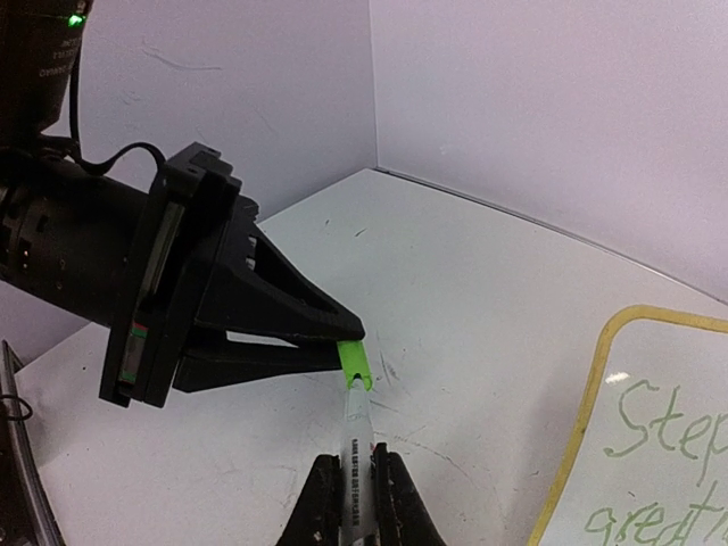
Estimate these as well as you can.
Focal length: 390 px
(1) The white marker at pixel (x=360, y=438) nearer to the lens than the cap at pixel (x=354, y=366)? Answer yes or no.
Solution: yes
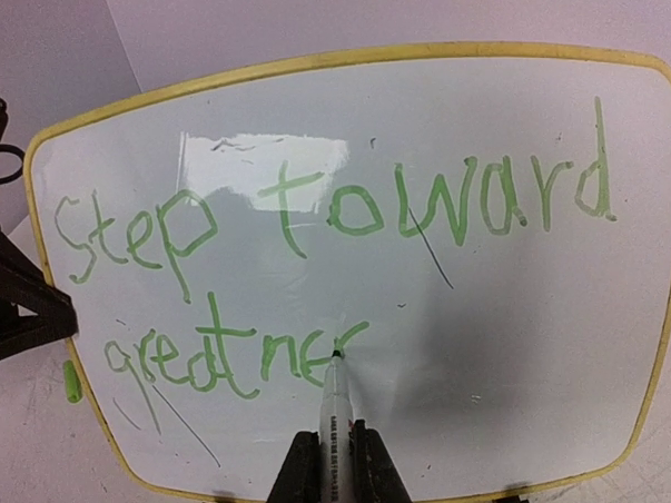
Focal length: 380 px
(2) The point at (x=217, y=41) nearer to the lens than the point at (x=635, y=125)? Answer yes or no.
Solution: no
